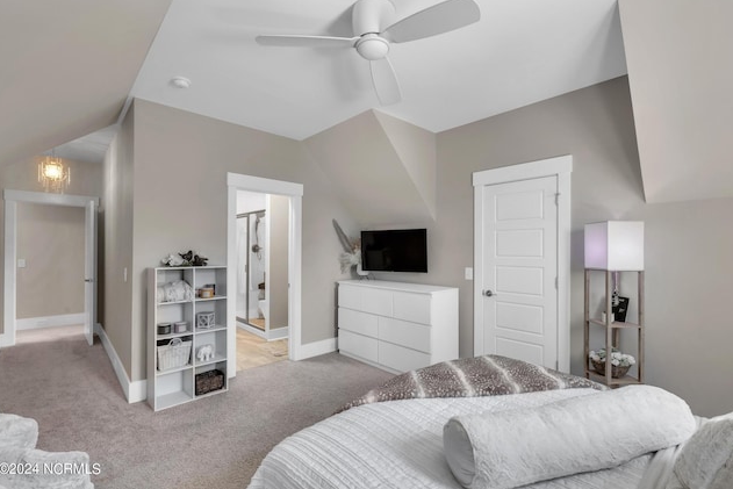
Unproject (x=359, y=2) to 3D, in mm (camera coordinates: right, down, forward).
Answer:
(-36, -1253, 1823)

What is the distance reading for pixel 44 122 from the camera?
283cm

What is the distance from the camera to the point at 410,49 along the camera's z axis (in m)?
2.30

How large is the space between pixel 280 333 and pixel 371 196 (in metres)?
2.47

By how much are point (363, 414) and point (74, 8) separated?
87.6 inches

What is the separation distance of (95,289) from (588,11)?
6091 millimetres

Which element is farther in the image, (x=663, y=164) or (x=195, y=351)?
(x=195, y=351)

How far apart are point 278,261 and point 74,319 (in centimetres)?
364

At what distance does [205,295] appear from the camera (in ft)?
10.6

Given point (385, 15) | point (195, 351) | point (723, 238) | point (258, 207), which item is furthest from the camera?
point (258, 207)

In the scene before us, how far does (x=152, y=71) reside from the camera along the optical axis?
2586mm

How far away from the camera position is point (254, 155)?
381cm

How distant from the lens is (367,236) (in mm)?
4472

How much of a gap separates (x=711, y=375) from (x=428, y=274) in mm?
2392

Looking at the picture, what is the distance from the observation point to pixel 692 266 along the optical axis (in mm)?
2424

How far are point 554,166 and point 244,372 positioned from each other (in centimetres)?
363

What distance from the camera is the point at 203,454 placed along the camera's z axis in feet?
7.44

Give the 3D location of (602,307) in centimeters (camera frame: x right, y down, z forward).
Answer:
(187, 50, 278)

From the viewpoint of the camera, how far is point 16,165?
4.71m

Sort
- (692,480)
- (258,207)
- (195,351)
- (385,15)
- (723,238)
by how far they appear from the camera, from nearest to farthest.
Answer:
(692,480) → (385,15) → (723,238) → (195,351) → (258,207)

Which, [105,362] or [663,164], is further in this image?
[105,362]

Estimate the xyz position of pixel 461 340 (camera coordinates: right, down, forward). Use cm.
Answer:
(100, 101, 369)
